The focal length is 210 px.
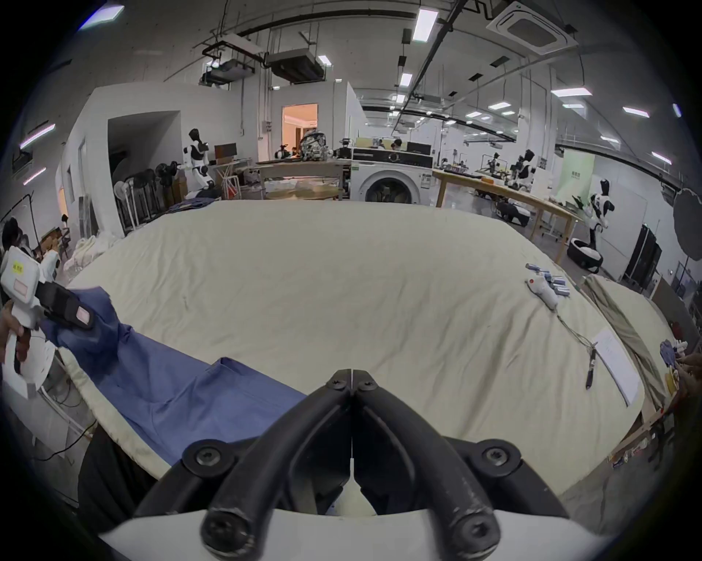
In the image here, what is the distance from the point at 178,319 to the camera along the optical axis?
0.31 m

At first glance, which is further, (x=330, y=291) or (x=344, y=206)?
(x=344, y=206)

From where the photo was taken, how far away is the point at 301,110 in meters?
4.87

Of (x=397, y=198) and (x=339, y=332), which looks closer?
(x=339, y=332)

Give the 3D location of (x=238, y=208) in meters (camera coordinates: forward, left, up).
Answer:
(0.887, 0.550, 0.353)

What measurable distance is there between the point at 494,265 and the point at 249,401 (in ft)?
2.12

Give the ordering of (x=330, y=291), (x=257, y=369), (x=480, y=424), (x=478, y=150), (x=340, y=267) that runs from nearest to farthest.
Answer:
(x=480, y=424)
(x=257, y=369)
(x=330, y=291)
(x=340, y=267)
(x=478, y=150)

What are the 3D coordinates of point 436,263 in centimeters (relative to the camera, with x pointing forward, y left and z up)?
(50.3, -21.9, 4.5)

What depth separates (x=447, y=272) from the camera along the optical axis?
0.47m

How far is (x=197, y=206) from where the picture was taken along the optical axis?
0.90m

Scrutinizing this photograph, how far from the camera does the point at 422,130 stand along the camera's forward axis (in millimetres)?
6009

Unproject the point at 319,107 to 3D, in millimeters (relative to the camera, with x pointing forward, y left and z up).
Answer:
(4607, 918, 5006)

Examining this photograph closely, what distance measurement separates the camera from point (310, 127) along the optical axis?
5.33 metres

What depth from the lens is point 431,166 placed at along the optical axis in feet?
4.14

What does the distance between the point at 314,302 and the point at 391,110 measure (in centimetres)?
865.7

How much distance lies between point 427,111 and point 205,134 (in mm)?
7299

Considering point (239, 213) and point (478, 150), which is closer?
point (239, 213)

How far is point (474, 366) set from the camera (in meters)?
0.26

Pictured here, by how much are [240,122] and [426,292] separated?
22.615 ft

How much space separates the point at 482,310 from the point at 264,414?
16.14 inches

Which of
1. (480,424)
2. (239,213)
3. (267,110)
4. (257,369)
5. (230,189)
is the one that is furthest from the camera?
(267,110)

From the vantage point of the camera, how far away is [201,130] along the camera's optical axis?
10.777 feet

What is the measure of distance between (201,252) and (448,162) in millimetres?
8232
